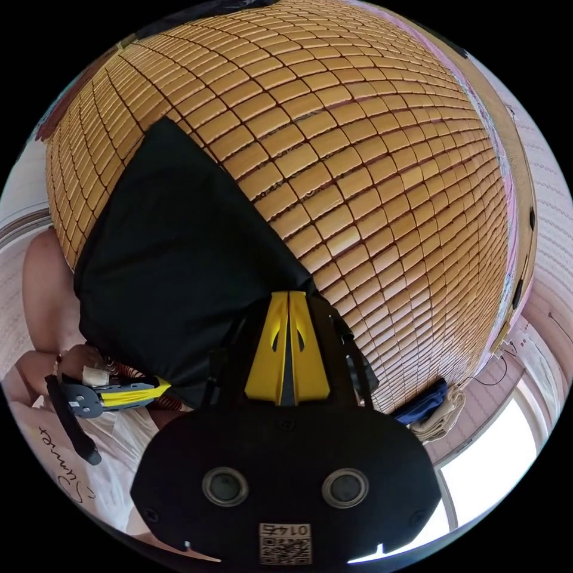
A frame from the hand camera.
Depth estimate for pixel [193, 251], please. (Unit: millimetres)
I'd estimate 145 millimetres.
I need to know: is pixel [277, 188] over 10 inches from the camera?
No
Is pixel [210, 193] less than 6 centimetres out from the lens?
No
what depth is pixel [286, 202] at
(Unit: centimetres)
14.7 centimetres from the camera.
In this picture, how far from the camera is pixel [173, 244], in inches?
Depth: 5.5 inches.
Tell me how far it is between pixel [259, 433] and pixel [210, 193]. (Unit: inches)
The distance is about 6.6 inches.
